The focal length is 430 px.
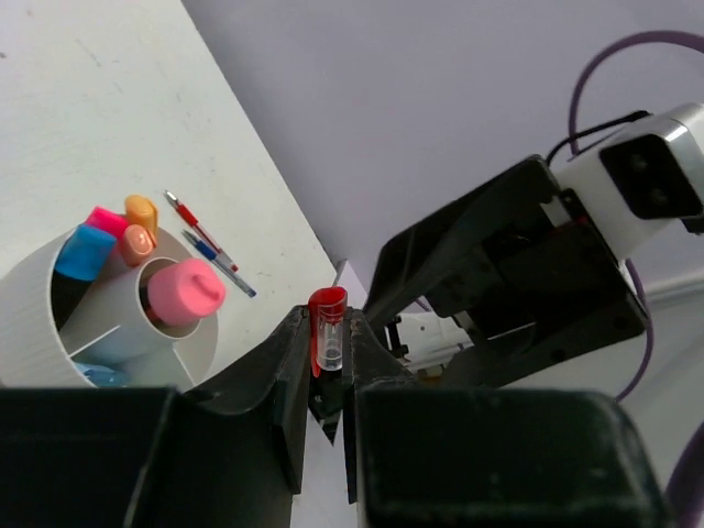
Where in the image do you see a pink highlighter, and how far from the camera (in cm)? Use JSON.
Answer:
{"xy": [185, 292], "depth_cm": 28.4}

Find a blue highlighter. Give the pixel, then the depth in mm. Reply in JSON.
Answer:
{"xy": [85, 251], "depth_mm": 275}

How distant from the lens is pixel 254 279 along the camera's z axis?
623 mm

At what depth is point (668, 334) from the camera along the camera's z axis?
0.831 m

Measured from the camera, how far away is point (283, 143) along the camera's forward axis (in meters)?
0.840

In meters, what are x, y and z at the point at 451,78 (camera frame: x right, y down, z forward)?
(0.184, -0.323, 0.733)

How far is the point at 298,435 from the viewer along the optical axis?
10.6 centimetres

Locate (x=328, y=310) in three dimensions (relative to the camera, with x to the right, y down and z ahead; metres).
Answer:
(-0.005, 0.013, 0.136)

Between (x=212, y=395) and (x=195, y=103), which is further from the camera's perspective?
(x=195, y=103)

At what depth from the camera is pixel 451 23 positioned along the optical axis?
2.273ft

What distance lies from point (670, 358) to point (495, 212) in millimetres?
830

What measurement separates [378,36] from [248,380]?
762mm

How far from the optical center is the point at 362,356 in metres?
0.097

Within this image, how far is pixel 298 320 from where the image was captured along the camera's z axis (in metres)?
0.126

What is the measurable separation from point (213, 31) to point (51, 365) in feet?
2.269

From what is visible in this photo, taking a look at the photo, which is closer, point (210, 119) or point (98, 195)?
point (98, 195)

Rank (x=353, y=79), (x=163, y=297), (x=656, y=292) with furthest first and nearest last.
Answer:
(x=656, y=292) → (x=353, y=79) → (x=163, y=297)

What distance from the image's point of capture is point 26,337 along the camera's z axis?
266 mm

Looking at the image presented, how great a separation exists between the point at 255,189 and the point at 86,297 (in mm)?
429
